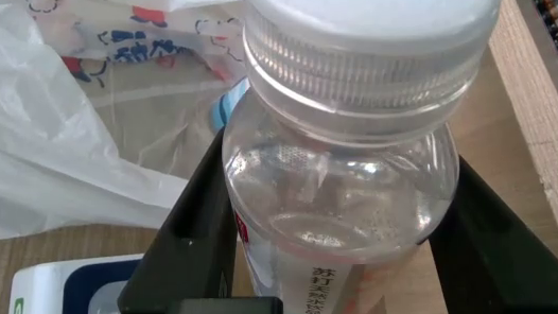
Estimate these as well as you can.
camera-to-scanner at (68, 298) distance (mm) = 191
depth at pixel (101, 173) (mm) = 182
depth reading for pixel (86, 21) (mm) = 270
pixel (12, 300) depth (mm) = 212
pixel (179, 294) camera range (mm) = 69
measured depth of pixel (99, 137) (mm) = 173
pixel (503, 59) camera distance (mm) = 229
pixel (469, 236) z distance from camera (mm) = 75
